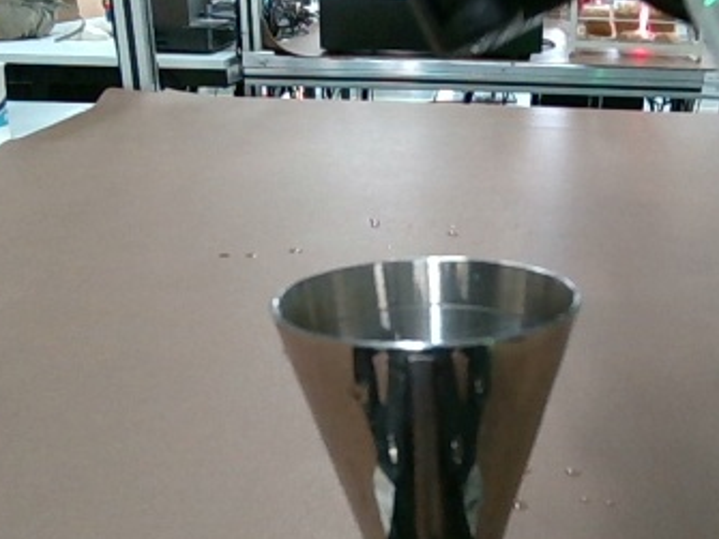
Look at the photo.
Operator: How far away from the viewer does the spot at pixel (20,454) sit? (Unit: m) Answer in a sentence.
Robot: The camera is separated from the spot at pixel (20,454) by 0.369 metres.
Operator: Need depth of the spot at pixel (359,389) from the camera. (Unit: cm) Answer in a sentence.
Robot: The distance from the camera to the spot at pixel (359,389) is 11.0 centimetres.
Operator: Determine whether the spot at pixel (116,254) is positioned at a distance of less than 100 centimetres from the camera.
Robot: yep
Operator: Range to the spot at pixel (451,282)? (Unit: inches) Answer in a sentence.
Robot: The spot at pixel (451,282) lies at roughly 5.6 inches from the camera.
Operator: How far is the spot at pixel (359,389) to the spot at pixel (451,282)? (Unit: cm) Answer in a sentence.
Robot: The distance from the spot at pixel (359,389) to the spot at pixel (451,282) is 3.8 centimetres.
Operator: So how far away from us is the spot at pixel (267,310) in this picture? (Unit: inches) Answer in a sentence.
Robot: Relative to the camera, the spot at pixel (267,310) sits at a depth of 20.1 inches.
